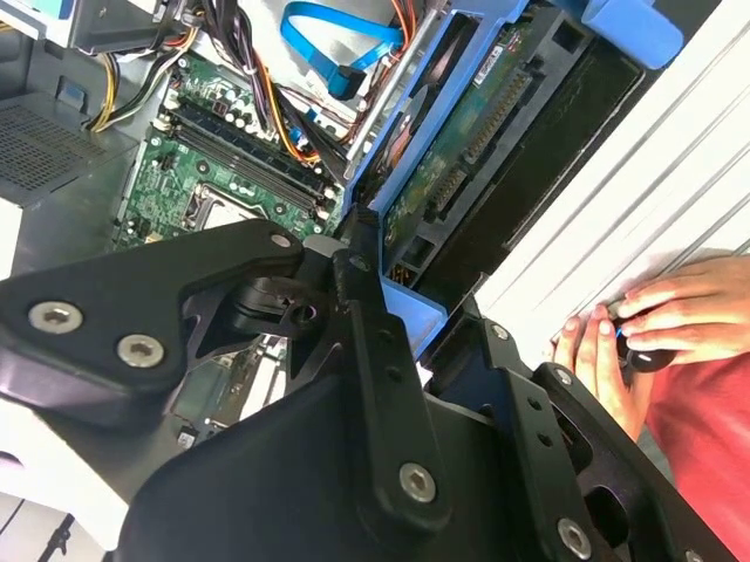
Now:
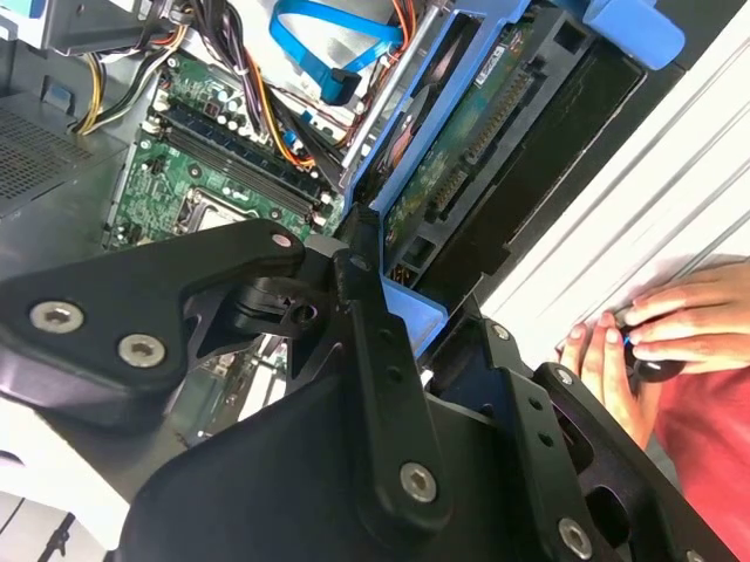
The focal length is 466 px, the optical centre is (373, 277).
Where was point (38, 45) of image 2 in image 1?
[64, 44]
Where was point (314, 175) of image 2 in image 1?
[318, 170]
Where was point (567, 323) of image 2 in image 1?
[562, 316]
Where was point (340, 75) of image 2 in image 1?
[346, 71]
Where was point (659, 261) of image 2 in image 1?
[649, 255]
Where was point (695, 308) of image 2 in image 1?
[685, 299]
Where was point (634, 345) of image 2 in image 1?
[627, 337]
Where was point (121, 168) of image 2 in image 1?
[131, 164]
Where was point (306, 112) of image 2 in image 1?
[311, 111]
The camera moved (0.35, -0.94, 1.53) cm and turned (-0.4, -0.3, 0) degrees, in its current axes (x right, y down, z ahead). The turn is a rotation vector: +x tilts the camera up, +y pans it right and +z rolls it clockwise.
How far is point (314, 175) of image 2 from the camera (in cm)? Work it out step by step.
In image 1: (318, 170)
Lens distortion: small
Corrected for the turn = (318, 170) rotated by (0.4, 0.3, 0) degrees = (320, 167)
Shift in y = 167 − 175 = -8 px, too small to triangulate
Estimated depth ≈ 38.2 cm
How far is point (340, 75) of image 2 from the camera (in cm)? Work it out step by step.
In image 1: (346, 71)
Lens distortion: small
Corrected for the turn = (346, 71) rotated by (0.4, 0.3, 0) degrees = (348, 67)
Shift in x = 348 − 340 = 8 px, too small to triangulate
Estimated depth ≈ 19.9 cm
